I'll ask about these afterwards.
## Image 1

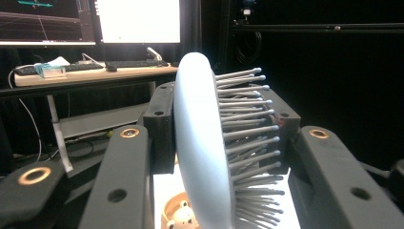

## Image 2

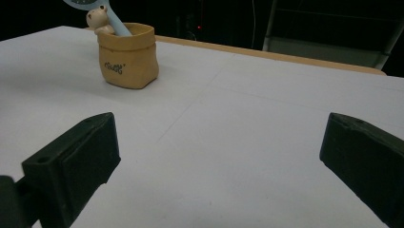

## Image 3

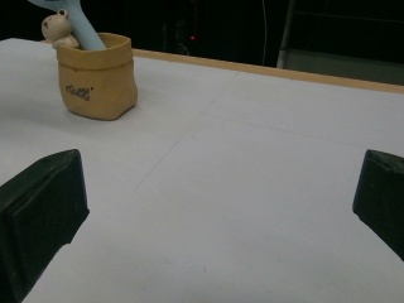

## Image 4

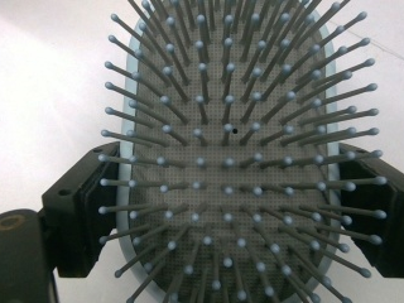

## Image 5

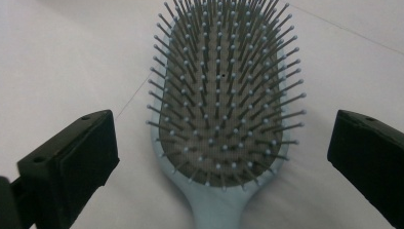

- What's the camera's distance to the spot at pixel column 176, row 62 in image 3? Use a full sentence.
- The spot at pixel column 176, row 62 in image 3 lies at roughly 46.2 centimetres from the camera.
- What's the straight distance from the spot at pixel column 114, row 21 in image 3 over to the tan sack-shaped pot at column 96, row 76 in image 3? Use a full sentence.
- The tan sack-shaped pot at column 96, row 76 in image 3 lies at a distance from the spot at pixel column 114, row 21 in image 3 of about 140.7 centimetres.
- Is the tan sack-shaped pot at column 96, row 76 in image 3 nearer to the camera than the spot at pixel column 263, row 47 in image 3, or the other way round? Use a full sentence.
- Of the tan sack-shaped pot at column 96, row 76 in image 3 and the spot at pixel column 263, row 47 in image 3, the one nearer the lens is the tan sack-shaped pot at column 96, row 76 in image 3.
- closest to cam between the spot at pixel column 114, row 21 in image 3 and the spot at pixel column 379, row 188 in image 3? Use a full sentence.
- Of the two, the spot at pixel column 114, row 21 in image 3 and the spot at pixel column 379, row 188 in image 3, the one nearest the camera is the spot at pixel column 379, row 188 in image 3.
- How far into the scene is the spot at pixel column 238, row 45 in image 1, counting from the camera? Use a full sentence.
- The estimated depth of the spot at pixel column 238, row 45 in image 1 from the camera is 154.4 centimetres.
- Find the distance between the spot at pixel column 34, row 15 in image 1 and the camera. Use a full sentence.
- The depth of the spot at pixel column 34, row 15 in image 1 is 117.9 centimetres.
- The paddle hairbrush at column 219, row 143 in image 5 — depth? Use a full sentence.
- The photo places the paddle hairbrush at column 219, row 143 in image 5 at a depth of 9.0 centimetres.
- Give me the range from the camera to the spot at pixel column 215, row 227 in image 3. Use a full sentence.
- In camera coordinates, the spot at pixel column 215, row 227 in image 3 has a depth of 18.4 centimetres.
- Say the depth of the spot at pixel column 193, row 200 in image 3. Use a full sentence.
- The spot at pixel column 193, row 200 in image 3 lies at roughly 20.4 centimetres from the camera.
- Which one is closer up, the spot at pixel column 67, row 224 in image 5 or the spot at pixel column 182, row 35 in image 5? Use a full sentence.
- Of the spot at pixel column 182, row 35 in image 5 and the spot at pixel column 67, row 224 in image 5, the one nearer the lens is the spot at pixel column 67, row 224 in image 5.
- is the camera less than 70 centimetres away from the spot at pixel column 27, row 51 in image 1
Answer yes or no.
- No
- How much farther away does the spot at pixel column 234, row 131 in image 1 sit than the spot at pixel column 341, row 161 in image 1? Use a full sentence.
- Seen from the camera, the spot at pixel column 234, row 131 in image 1 lies further off than the spot at pixel column 341, row 161 in image 1 by about 2.9 centimetres.
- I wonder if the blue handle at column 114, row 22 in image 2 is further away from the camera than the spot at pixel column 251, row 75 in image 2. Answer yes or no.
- No
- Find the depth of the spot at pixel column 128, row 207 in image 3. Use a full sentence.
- The photo places the spot at pixel column 128, row 207 in image 3 at a depth of 19.7 centimetres.
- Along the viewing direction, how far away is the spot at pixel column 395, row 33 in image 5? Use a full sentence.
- From where the picture was taken, the spot at pixel column 395, row 33 in image 5 is about 14.7 centimetres away.
